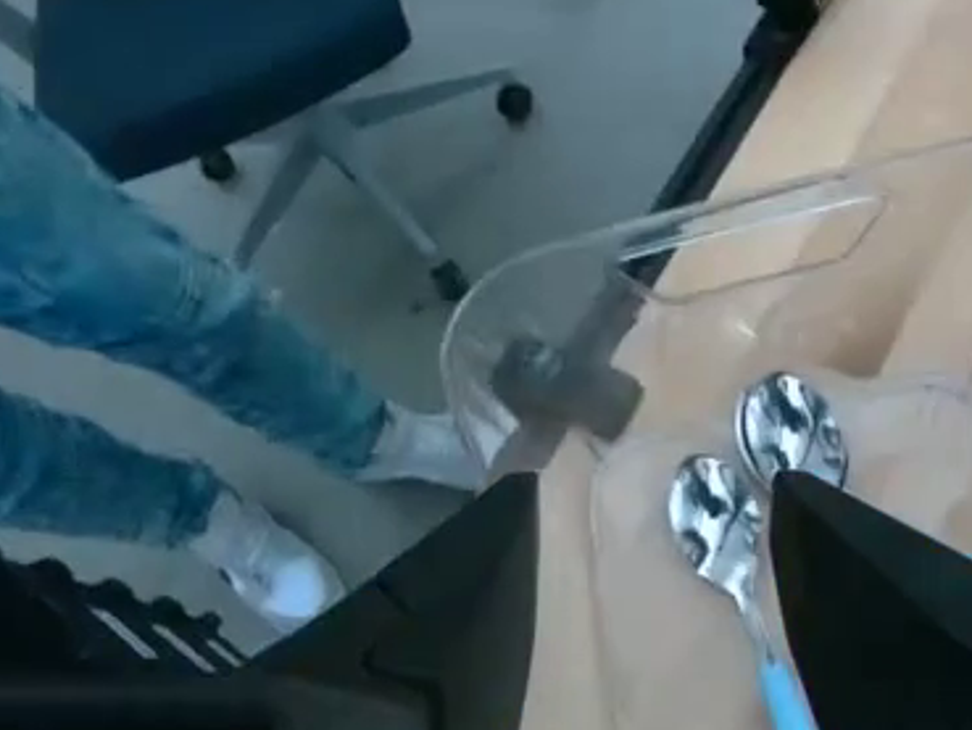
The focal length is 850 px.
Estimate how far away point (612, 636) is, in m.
0.284
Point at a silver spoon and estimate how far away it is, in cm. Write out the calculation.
Location: (786, 420)
Edges: (736, 432), (838, 428)
Span in the image = sqrt((838 - 736)^2 + (432 - 428)^2) = 102 px
Physical span ≈ 3.3 cm
Distance from the camera = focal length * physical span / span in the image = 850 * 3.3 / 102 = 27.5 cm
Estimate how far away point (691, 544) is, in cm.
28.6
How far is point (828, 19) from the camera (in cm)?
38.4
